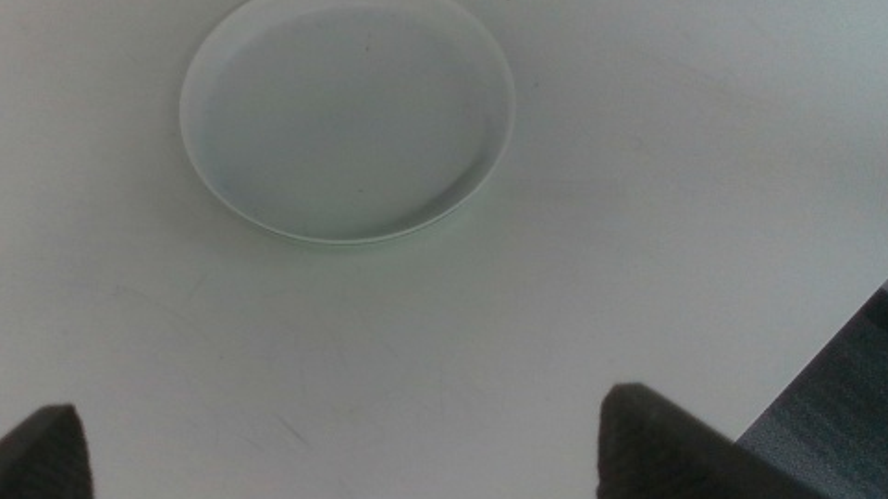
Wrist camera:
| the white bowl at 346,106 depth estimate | 0.499 metres. |
